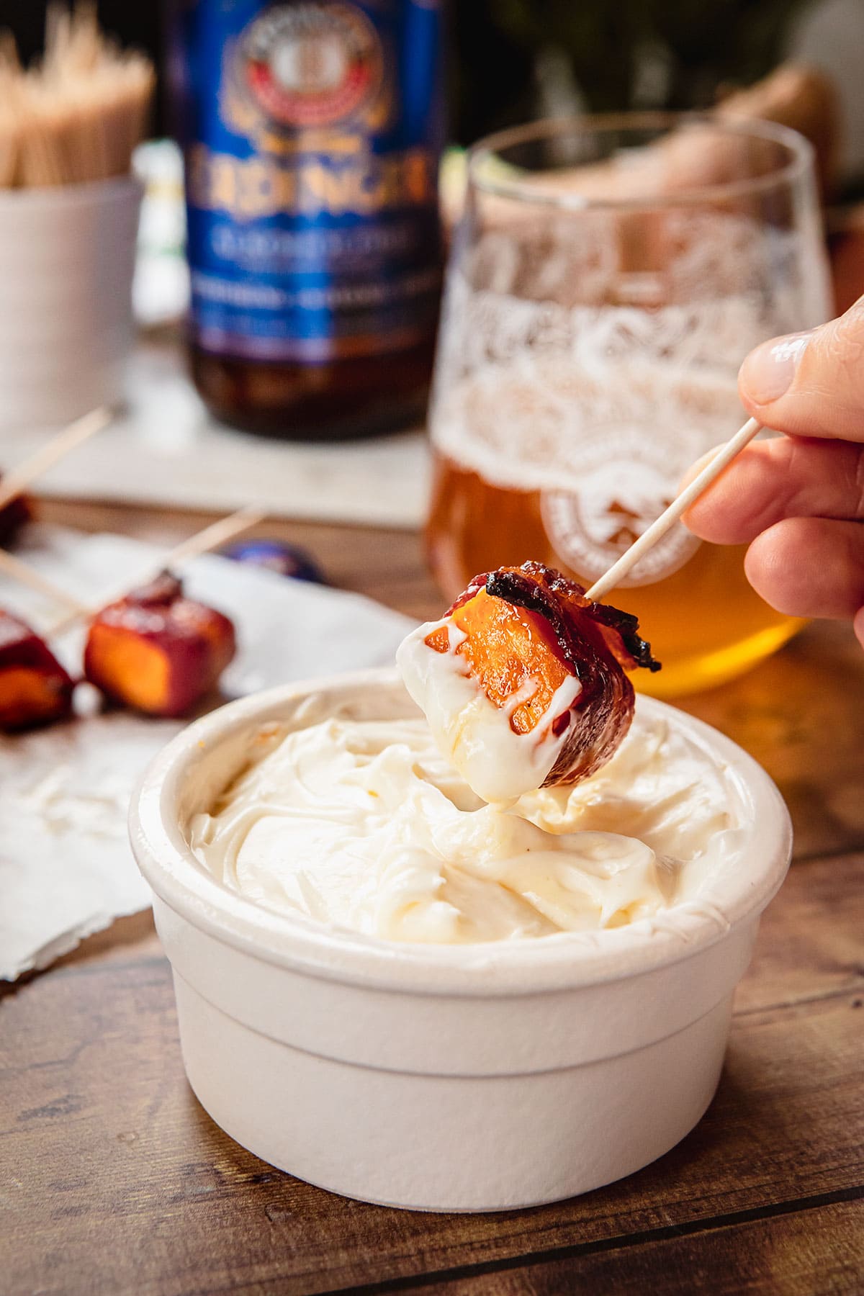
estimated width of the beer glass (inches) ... 3.0
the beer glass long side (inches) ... 4.5
